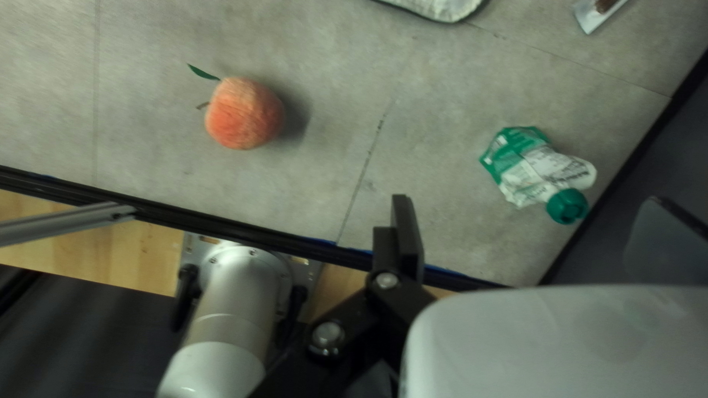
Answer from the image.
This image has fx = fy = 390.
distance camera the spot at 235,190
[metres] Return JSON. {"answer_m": 0.490}
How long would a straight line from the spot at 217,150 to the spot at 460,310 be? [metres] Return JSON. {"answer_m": 0.432}
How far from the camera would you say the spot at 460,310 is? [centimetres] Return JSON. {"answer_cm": 7.9}
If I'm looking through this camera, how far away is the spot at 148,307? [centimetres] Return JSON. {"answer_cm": 87.1}
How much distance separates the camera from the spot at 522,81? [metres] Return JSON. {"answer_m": 0.434}
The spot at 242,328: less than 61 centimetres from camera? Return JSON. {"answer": true}
